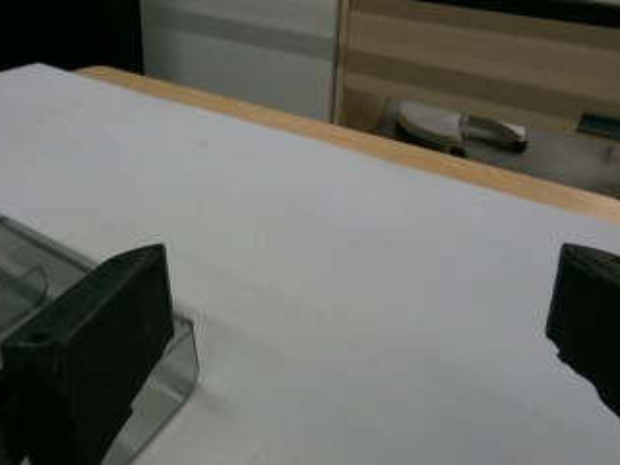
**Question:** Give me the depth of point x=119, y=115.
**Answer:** ~499 millimeters

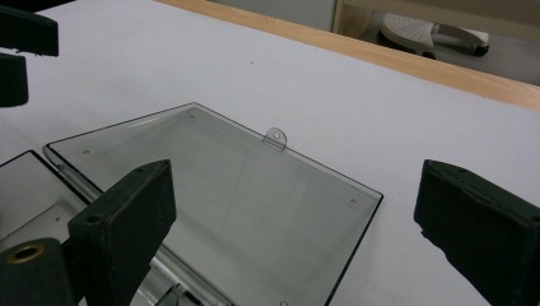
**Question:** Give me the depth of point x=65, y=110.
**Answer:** ~260 millimeters

